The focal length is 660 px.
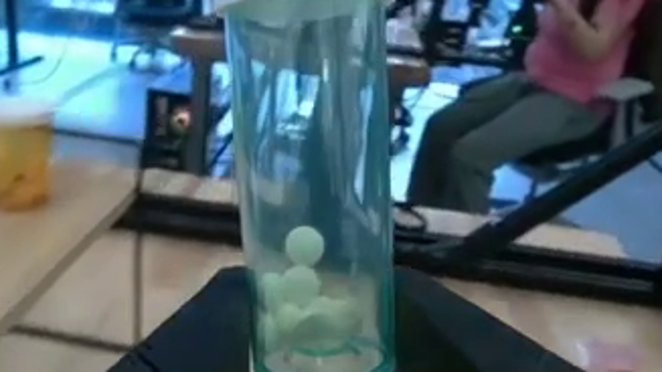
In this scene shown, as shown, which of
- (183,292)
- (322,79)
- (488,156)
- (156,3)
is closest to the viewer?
(322,79)

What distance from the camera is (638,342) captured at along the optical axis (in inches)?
26.08

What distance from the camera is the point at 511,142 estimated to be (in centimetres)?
199.4

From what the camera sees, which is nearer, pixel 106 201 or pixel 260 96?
pixel 260 96

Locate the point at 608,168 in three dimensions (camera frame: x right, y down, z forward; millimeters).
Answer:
(265, -17, 667)

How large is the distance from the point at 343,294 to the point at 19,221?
347 mm

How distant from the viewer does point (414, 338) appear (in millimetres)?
90

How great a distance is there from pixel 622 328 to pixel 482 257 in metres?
0.15

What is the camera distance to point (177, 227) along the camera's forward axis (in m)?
0.72

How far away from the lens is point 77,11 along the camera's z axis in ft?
13.50

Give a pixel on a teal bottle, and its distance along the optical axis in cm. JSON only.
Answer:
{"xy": [308, 195], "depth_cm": 10.0}

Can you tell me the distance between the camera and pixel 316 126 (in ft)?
0.32

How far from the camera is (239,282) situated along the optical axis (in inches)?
3.93

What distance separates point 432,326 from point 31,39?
468.4cm

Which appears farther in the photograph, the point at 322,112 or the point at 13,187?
the point at 13,187

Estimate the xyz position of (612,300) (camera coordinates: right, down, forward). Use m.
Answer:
(0.295, 0.121, 0.731)

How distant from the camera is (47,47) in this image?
13.771ft
